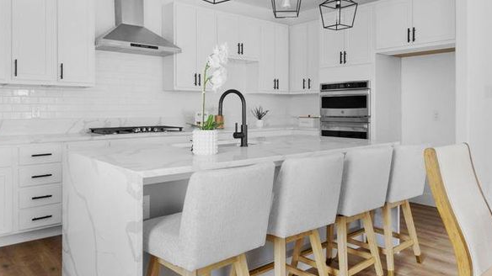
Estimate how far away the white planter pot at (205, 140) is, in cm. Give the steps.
Endpoints: (204, 129), (204, 155)
Actual size ≈ 15.4 cm
Size in pixels = 155 − 129 = 26 px
Focal length ≈ 400 px
Distance from the camera = focal length × actual size / size in pixels = 400 × 15.4 / 26 = 236.9 cm
